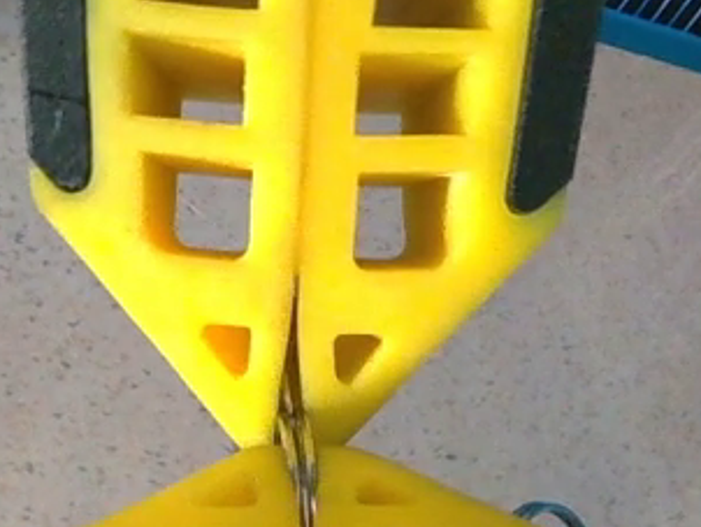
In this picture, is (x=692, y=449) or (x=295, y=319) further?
(x=692, y=449)

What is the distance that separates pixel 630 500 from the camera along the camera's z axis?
0.462 m

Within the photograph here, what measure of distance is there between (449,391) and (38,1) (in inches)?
15.73

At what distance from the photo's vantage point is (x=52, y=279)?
0.403 m

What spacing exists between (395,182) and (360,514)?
32 mm

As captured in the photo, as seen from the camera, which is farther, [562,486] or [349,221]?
[562,486]

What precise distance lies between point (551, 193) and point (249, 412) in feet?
0.121

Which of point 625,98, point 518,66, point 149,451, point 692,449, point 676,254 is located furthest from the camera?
point 625,98

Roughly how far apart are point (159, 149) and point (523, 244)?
0.036 meters

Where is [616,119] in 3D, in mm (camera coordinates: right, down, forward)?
(198, -109, 685)

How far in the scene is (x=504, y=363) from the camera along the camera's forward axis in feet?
1.591

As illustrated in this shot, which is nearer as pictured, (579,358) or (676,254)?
(579,358)

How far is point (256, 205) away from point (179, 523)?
1.11 inches

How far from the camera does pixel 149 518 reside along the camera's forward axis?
7.7 centimetres

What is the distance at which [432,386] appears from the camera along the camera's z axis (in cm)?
45.7

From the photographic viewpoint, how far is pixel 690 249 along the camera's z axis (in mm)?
615

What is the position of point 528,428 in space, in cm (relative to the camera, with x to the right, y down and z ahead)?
(8.7, 8.0, 46.5)

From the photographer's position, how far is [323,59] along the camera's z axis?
8.0 cm

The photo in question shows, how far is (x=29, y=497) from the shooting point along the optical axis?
0.345 meters

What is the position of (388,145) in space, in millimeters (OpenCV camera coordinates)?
(3, -11, 84)

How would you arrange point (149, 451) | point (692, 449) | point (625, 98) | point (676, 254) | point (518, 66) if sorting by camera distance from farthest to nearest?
point (625, 98) → point (676, 254) → point (692, 449) → point (149, 451) → point (518, 66)

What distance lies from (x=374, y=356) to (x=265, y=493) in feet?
0.059

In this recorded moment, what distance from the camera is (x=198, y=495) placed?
81mm
